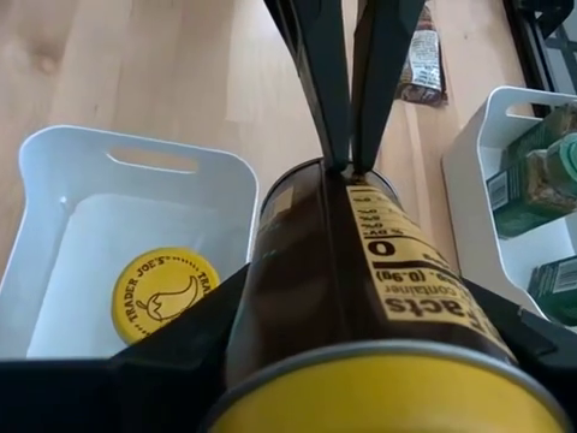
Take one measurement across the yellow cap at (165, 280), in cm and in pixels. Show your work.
Physical size ≈ 4.7 cm
Opposite edges: (113, 319), (199, 255)
Apparent size = √((199 − 113)² + (319 − 255)²) = 107 px
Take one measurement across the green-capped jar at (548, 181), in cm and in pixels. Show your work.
Physical size ≈ 5.4 cm
Opposite edges: (534, 150), (564, 215)
Apparent size = √((564 − 534)² + (215 − 150)²) = 72 px
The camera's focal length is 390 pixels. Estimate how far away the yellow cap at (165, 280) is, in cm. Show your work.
Distance = focal length × physical size ÷ apparent size = 390 × 4.7 ÷ 107 = 17.1 cm
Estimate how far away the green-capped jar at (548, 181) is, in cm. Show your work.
Distance = focal length × physical size ÷ apparent size = 390 × 5.4 ÷ 72 = 29.2 cm
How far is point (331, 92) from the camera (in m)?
0.109
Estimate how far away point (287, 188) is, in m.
0.113
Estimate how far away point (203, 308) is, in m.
0.076
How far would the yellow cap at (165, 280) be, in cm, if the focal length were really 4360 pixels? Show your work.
Distance = focal length × physical size ÷ apparent size = 4360 × 4.7 ÷ 107 = 191.5 cm
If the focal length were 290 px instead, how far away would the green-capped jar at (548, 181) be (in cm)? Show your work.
Distance = focal length × physical size ÷ apparent size = 290 × 5.4 ÷ 72 = 21.8 cm
